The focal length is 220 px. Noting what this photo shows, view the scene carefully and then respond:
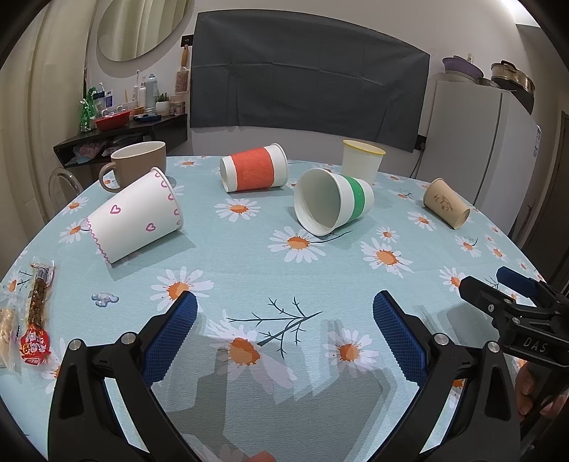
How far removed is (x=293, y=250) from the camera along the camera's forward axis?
227mm

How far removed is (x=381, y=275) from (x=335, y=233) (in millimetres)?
79

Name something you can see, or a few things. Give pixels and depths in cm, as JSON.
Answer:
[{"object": "brown mug", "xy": [139, 165], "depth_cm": 26.5}, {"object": "green-banded cup", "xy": [333, 203], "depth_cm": 25.7}, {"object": "brown paper cup", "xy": [446, 203], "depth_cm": 31.6}, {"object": "white heart-print cup", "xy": [137, 215], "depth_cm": 16.5}, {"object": "round daisy-print table", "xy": [249, 270], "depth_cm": 19.5}, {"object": "red-banded cup", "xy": [254, 172], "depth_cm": 30.2}]

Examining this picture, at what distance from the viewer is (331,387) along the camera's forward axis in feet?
0.37

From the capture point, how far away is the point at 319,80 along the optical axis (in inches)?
31.12

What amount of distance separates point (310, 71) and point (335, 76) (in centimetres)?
11.2

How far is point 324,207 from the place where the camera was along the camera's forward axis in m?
0.26

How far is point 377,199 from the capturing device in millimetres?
370

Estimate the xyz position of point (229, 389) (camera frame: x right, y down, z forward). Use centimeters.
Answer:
(-3.3, 9.6, 10.6)

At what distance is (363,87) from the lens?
2.629ft

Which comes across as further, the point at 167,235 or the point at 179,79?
the point at 179,79

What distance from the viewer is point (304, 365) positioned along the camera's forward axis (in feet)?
0.41

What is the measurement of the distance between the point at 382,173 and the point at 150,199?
0.53 m

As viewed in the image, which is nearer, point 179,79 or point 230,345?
point 230,345

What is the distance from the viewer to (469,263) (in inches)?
9.35

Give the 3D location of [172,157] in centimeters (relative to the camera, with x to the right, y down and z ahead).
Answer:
(-26.5, -17.6, 45.4)

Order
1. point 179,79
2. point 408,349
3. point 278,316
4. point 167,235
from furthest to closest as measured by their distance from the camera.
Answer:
point 179,79
point 167,235
point 278,316
point 408,349

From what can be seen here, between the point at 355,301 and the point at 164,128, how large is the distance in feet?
2.78
